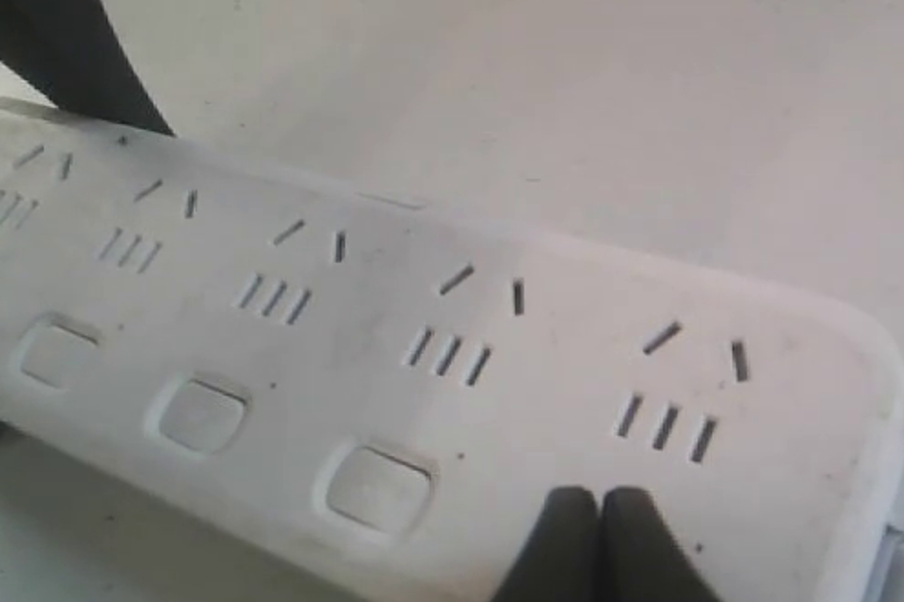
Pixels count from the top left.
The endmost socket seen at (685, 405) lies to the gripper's right.
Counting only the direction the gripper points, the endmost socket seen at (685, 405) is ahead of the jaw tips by 1.3 centimetres.
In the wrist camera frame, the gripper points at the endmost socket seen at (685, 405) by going up.
